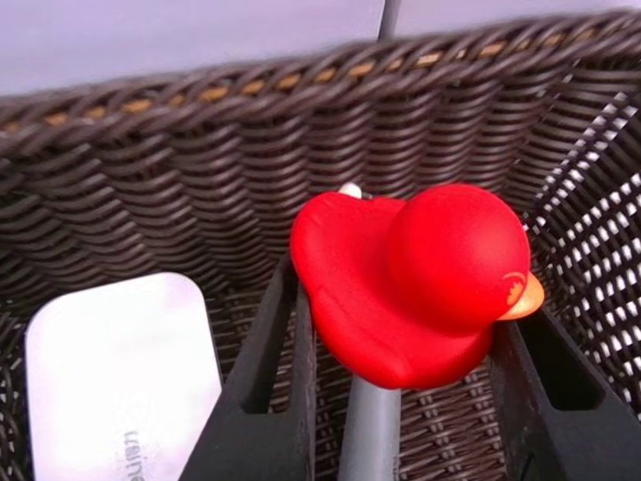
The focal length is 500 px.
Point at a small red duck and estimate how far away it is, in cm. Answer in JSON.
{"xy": [413, 267], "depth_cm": 8.9}
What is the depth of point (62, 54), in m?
0.12
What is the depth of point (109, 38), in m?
0.12
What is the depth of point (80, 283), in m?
0.18
